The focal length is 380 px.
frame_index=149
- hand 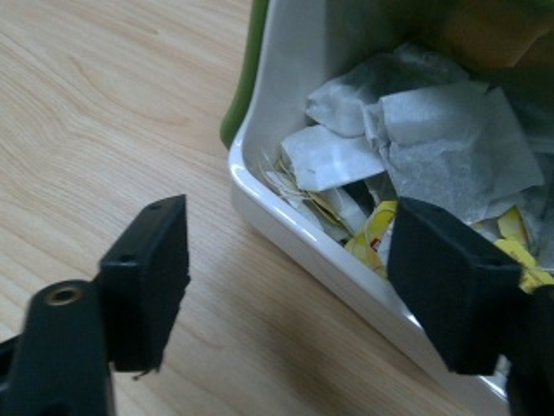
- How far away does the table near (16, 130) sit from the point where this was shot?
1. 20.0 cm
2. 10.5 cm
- 1
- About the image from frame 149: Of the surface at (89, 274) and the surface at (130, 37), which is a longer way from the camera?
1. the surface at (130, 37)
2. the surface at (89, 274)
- 1
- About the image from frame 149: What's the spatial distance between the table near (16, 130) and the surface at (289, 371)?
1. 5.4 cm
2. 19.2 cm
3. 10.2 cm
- 2
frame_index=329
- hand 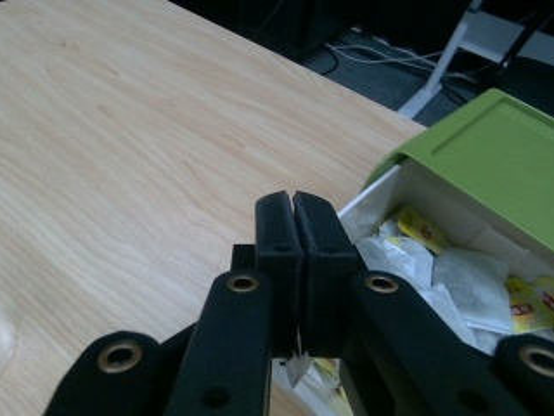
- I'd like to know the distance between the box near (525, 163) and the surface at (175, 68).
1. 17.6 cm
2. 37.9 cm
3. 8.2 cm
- 2
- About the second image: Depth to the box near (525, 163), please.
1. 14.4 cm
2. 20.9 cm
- 2
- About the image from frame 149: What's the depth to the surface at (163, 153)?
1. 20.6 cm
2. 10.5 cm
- 1
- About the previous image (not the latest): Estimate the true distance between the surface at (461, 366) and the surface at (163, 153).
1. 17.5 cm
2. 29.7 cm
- 1
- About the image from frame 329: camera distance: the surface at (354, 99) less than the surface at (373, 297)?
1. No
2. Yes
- 1
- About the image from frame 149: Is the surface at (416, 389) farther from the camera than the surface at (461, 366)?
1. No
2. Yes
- 2
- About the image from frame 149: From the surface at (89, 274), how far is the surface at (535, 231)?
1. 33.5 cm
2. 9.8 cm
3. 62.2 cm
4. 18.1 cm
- 4
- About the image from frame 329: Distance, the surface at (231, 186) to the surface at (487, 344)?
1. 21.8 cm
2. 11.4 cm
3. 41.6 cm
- 1
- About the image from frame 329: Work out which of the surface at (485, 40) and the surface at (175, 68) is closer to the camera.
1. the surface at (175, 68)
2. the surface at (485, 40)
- 1
